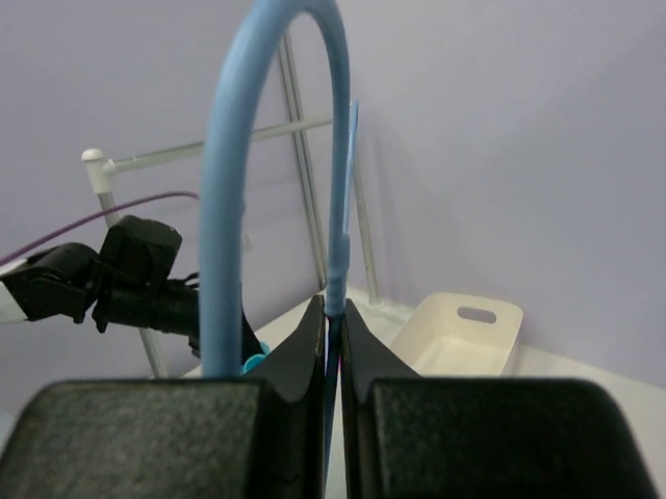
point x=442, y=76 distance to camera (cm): 76.9
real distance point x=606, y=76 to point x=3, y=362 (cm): 111.7
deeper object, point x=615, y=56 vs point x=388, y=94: point x=388, y=94
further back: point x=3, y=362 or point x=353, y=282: point x=353, y=282
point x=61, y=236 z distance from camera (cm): 76.1
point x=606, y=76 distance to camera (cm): 59.8
